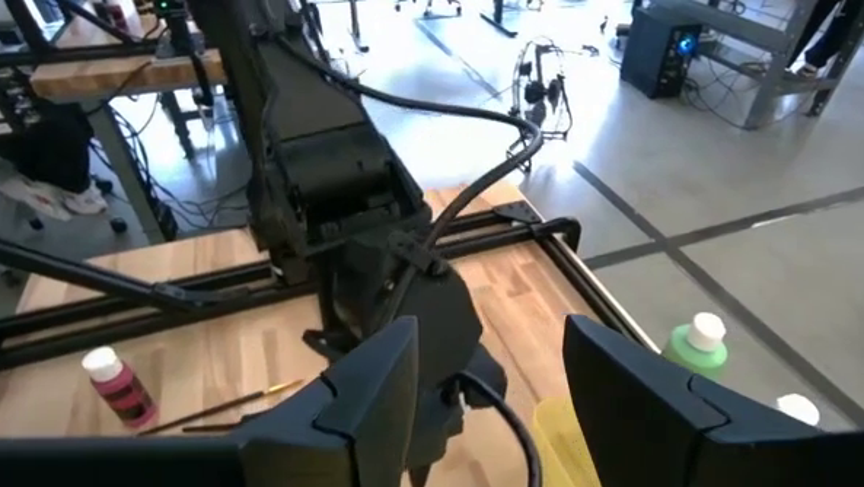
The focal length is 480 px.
Since the yellow tray seen at column 567, row 483 won't move, the white cap seen at column 707, row 328 must go to the left in the image to meet it.
For the white cap seen at column 707, row 328 versus the yellow tray seen at column 567, row 483 in the camera frame, the vertical direction is up.
